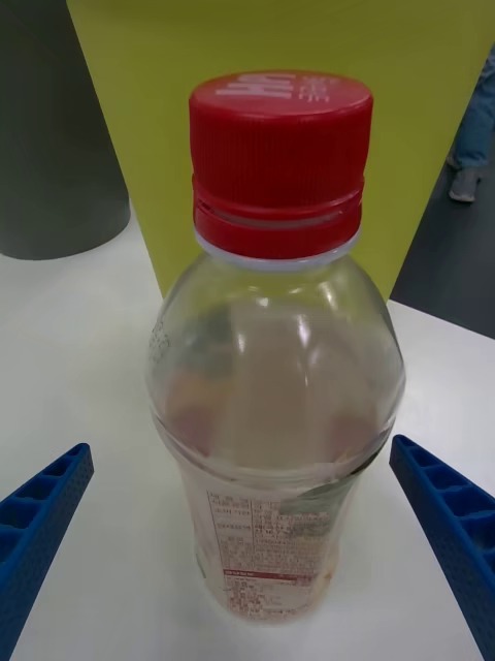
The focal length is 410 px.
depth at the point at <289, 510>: 10 cm
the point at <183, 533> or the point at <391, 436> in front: the point at <183, 533>
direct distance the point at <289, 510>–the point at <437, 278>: 166 cm
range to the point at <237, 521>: 11 cm
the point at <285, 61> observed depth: 13 cm
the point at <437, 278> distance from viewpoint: 156 cm
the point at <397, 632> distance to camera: 18 cm
